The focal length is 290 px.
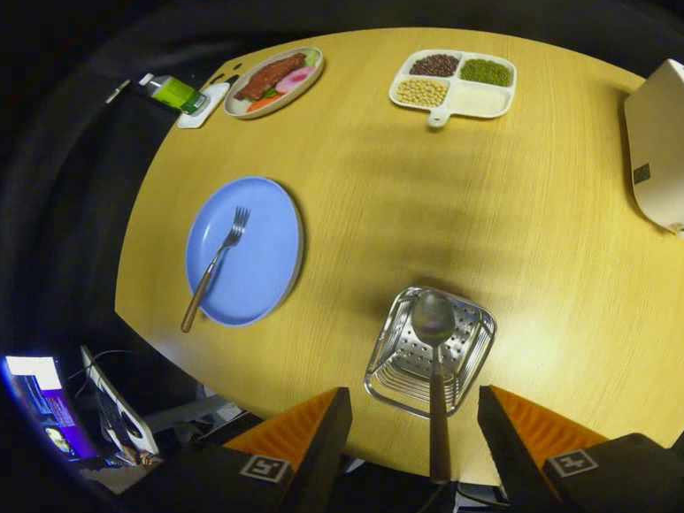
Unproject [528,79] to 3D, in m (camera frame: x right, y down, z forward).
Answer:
(0.236, -0.310, 0.276)

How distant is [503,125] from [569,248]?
0.620 feet

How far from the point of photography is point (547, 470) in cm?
4.6

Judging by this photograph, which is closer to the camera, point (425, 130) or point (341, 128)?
point (425, 130)

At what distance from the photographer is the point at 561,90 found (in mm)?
255

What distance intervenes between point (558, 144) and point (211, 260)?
488 mm

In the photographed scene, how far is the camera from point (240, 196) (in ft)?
1.269

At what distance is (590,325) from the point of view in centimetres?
20.4

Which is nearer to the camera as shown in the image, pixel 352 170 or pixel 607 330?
pixel 607 330

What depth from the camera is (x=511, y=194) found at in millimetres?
263

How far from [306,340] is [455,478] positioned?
27.3 centimetres

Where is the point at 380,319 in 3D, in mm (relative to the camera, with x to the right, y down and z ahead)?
(39, 77, 301)

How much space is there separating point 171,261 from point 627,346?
0.676 meters

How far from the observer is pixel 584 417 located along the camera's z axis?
183mm

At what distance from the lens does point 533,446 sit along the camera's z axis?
2.44 inches

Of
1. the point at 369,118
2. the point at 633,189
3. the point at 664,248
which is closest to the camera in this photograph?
the point at 664,248

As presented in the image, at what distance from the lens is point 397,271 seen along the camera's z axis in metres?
0.300

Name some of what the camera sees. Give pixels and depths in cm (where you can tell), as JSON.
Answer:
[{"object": "blue plate", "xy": [257, 263], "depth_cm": 36.7}, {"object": "wire cutlery holder", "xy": [423, 353]}, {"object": "wooden bench", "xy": [549, 245], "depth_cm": 23.8}]
